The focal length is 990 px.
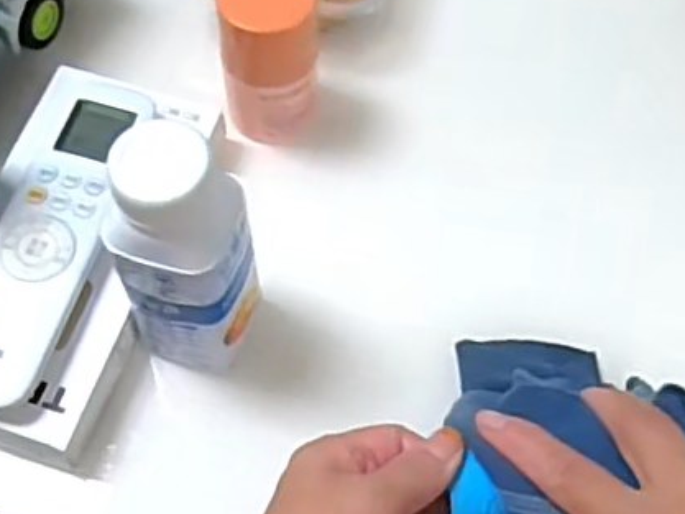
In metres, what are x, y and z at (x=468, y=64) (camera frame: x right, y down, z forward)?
(0.072, -0.110, 0.585)

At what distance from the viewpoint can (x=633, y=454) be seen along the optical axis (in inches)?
14.59

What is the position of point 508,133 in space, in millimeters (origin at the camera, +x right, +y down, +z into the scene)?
(94, -70, 581)

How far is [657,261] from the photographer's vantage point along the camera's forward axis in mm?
563

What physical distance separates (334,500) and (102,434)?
0.15 meters

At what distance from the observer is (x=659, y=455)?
0.36 m

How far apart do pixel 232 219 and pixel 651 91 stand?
293 mm

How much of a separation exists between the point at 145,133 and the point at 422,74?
0.25 meters

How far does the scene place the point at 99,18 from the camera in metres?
0.58

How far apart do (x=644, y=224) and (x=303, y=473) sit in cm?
28.5

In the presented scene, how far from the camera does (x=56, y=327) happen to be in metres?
0.43

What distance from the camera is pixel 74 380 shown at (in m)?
0.43

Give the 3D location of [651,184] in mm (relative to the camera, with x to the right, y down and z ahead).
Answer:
(170, -39, 566)

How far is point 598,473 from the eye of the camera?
0.36m

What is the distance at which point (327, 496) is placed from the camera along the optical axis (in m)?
0.36

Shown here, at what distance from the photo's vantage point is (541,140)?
579mm

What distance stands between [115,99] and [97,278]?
9.5cm
